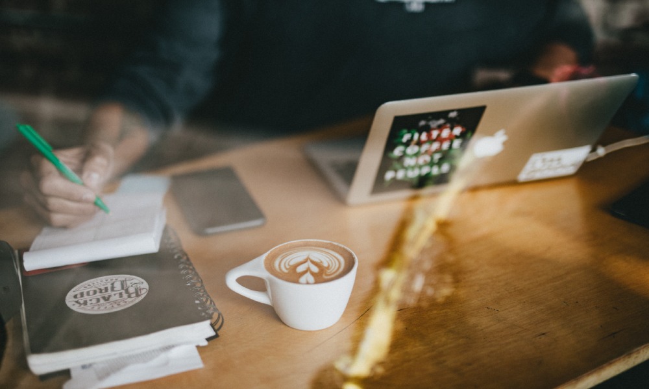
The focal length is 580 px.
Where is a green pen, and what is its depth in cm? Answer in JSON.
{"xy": [54, 159], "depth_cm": 59.8}
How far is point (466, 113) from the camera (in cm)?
62.9
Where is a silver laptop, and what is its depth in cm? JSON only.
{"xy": [476, 128], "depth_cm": 65.0}
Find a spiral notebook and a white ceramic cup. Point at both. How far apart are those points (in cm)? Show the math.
Spiral notebook: at (116, 310), depth ≈ 49.5 cm
White ceramic cup: at (302, 282), depth ≈ 49.0 cm
Gap in the image plane ≈ 16.1 cm
Depth gap = 49.5 - 49.0 = 0.5 cm
Distance = √(gap in the image plane² + depth gap²) = √(16.1² + 0.5²) = 16.1 cm
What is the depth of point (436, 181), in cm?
71.7
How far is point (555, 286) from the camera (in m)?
0.582
